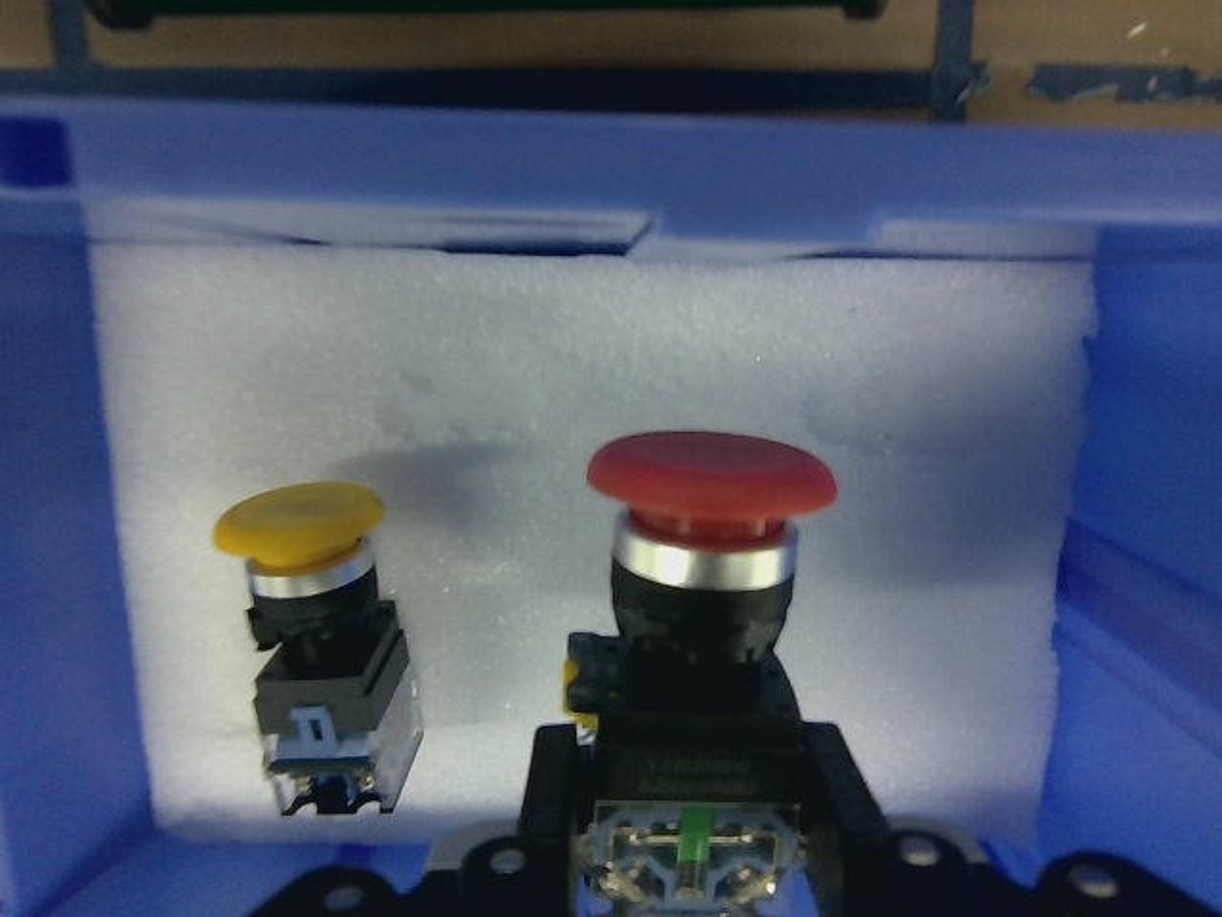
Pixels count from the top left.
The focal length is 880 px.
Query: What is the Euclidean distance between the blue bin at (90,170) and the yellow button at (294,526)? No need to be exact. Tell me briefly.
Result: Best guess: 9 cm.
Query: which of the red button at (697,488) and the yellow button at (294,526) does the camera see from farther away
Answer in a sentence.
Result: My answer is the yellow button.
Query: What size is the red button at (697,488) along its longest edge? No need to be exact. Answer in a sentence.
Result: I'd guess 4 cm.
